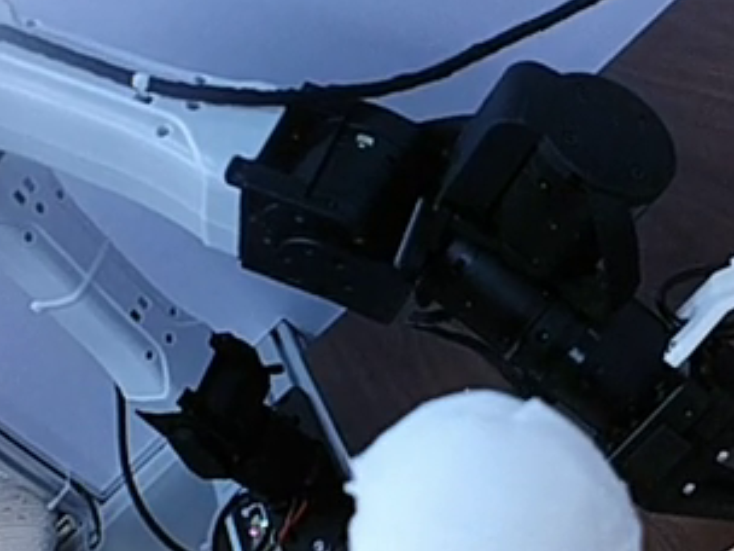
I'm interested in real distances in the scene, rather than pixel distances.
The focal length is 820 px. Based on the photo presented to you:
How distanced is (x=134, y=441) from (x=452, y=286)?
1.826 ft

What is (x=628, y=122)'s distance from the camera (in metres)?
0.282

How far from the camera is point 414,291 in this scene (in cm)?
34.6

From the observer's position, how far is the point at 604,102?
11.18 inches

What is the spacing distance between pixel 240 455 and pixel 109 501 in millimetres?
320

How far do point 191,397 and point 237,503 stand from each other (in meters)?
0.184

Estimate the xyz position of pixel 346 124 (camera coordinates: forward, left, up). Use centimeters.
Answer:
(34.0, 0.9, 6.3)

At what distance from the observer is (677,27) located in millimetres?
701

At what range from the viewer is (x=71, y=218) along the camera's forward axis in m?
0.462

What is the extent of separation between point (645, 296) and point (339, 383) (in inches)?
10.98

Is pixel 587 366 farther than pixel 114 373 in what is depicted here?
No

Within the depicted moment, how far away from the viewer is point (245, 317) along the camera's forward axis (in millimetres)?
808

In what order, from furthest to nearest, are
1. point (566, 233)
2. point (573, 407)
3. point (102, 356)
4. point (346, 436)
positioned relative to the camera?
point (346, 436) → point (102, 356) → point (573, 407) → point (566, 233)

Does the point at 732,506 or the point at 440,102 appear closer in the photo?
the point at 732,506

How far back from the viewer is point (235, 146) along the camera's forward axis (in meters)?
0.325

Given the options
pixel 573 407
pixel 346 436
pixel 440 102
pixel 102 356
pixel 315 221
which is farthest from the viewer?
pixel 440 102

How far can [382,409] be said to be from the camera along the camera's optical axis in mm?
633

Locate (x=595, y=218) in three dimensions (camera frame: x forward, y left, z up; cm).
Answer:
(27.5, -7.9, 1.9)

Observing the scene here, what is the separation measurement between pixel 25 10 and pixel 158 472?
448 millimetres

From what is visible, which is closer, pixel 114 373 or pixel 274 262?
pixel 274 262

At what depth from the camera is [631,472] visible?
0.312 m

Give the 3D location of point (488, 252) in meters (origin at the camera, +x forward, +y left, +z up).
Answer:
(0.323, -0.048, 0.009)

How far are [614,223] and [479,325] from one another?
8.2 centimetres
